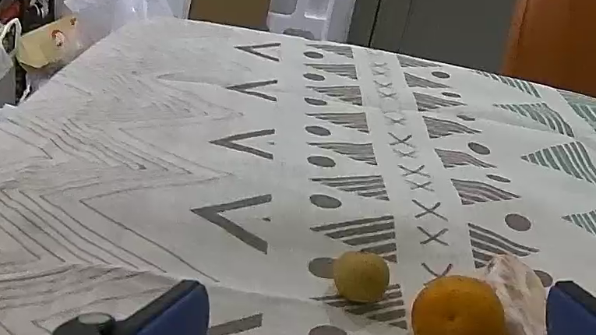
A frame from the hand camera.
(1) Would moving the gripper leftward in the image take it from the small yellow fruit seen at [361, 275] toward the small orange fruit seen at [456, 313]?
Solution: No.
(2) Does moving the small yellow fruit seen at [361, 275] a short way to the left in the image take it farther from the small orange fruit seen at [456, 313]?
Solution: Yes.
